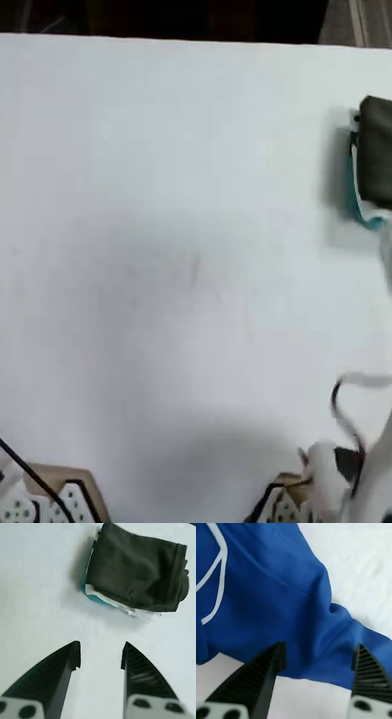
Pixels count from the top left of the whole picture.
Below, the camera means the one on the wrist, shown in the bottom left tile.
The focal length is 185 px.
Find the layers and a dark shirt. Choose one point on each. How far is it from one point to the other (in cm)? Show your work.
Layers: at (93, 597), depth ≈ 33.9 cm
Dark shirt: at (139, 571), depth ≈ 31.4 cm
Offset in the image plane ≈ 8.6 cm
Depth offset = 33.9 − 31.4 = 2.5 cm
Total distance = √(offset in the image plane² + depth offset²) = √(8.6² + 2.5²) = 9.0 cm
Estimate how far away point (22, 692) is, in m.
0.084
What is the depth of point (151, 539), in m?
0.332
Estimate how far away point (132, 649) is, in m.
0.121
